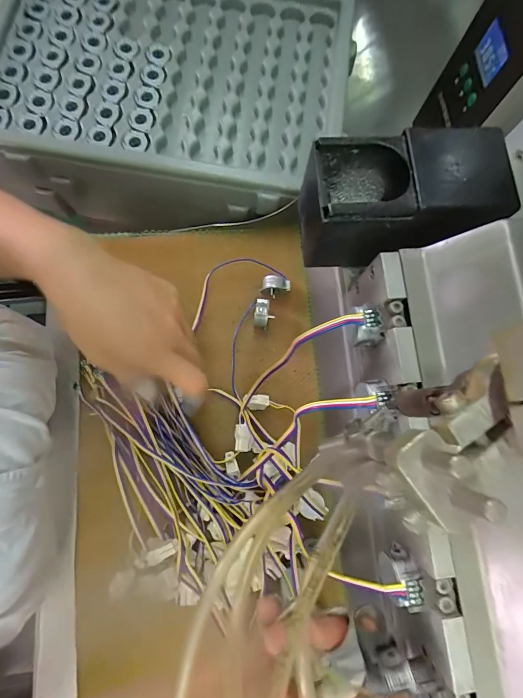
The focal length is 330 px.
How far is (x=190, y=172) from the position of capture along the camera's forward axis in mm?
325

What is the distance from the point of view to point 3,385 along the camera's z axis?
206 millimetres

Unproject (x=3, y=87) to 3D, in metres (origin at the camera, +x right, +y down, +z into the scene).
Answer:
(-0.274, -0.278, 0.353)

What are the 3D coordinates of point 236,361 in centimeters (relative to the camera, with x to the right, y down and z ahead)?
(-2.6, 1.3, 34.2)

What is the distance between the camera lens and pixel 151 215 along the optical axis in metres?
0.40

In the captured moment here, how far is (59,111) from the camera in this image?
1.163 ft

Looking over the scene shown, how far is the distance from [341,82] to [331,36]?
0.07 m

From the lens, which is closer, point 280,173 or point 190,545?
point 190,545

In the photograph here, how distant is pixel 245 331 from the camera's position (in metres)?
0.35

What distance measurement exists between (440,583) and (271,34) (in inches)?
22.00

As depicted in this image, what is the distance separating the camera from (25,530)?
21.7 cm

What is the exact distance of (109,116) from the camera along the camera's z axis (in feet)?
1.16

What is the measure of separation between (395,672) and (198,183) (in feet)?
1.29

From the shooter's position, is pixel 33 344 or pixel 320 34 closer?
pixel 33 344

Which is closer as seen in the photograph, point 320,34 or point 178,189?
point 178,189

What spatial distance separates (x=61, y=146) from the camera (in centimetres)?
33.5

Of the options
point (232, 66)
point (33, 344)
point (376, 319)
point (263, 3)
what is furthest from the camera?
point (263, 3)

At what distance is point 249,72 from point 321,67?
89 millimetres

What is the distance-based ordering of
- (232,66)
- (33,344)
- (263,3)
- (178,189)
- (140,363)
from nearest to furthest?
(140,363)
(33,344)
(178,189)
(232,66)
(263,3)

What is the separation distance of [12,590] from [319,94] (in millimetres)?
533

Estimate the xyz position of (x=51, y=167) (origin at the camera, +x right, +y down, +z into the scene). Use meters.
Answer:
(-0.220, -0.189, 0.347)

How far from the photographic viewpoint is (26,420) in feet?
0.72

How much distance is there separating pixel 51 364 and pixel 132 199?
20.2cm
